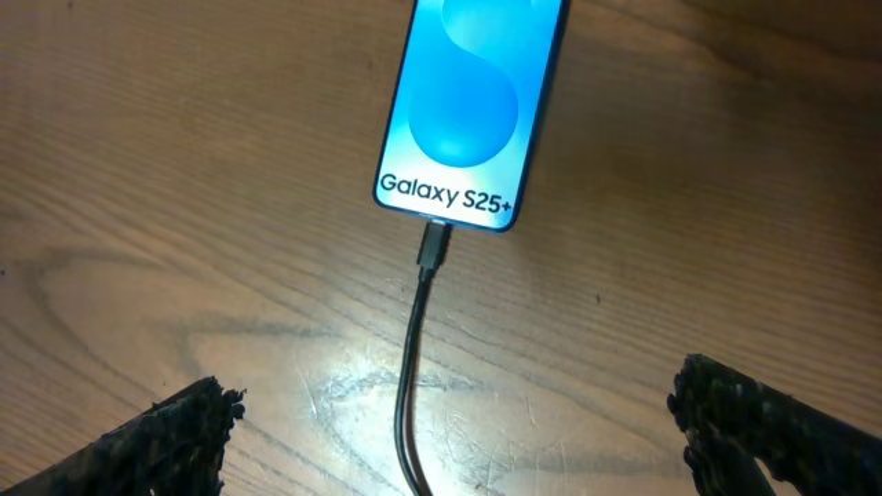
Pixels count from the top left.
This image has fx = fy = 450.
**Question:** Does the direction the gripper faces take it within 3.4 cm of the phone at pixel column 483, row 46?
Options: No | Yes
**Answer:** No

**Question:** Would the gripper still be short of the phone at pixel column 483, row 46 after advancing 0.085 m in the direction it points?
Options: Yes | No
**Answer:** Yes

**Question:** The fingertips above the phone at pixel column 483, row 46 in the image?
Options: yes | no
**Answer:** no

